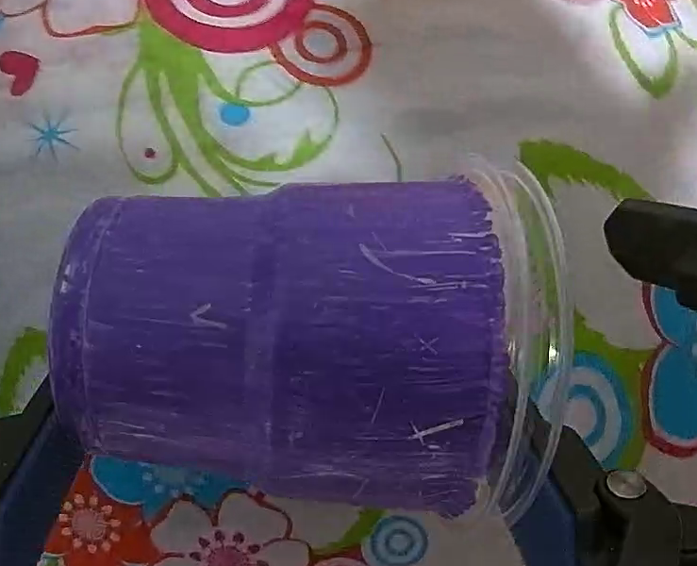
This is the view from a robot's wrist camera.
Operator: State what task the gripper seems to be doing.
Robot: Picking up or placing a cup
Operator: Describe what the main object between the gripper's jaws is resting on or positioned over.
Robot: The purple-painted cup is on its side over a white cloth with a colorful floral pattern.
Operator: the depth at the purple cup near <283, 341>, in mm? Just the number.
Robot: 85
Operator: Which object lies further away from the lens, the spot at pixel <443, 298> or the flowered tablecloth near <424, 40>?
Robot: flowered tablecloth near <424, 40>
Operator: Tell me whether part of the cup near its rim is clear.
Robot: Yes, the rim is clear.
